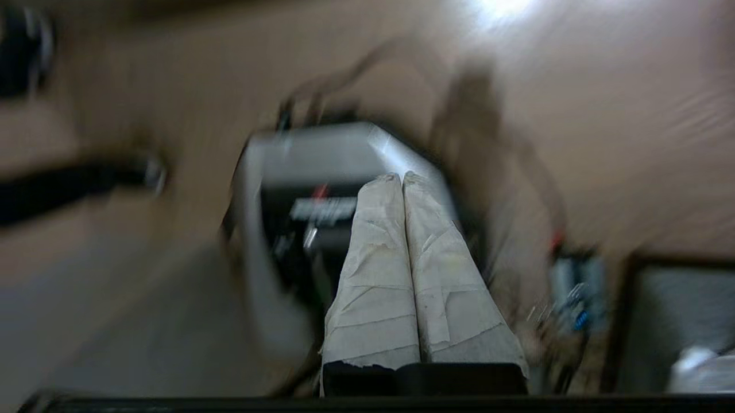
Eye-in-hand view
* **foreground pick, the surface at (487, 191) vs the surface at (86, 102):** the surface at (487, 191)
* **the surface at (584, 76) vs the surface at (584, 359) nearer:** the surface at (584, 76)
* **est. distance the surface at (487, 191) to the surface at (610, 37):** 14.8 inches
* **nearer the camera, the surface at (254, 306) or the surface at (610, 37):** the surface at (610, 37)
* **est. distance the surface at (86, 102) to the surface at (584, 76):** 51.9 inches
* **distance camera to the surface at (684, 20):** 24.9 inches
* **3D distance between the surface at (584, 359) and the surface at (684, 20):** 31.1 inches
